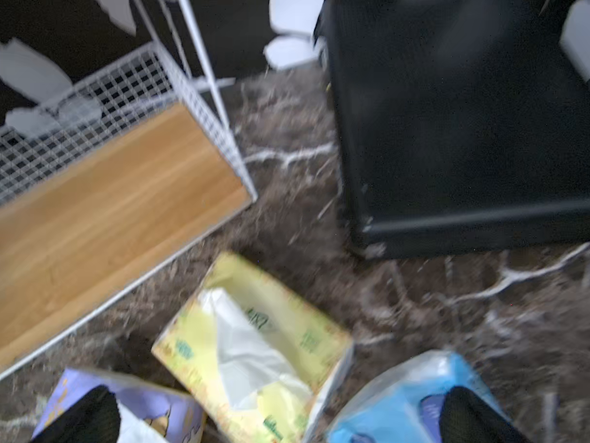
(1) Estimate the camera's range to the tissue pack at pixel [252, 349]. Tell me briefly.
Solution: I'd estimate 22.0 centimetres.
(2) Does a 9 centimetres opening suffice to grasp the tissue pack at pixel [252, 349] across its width?
Solution: nope
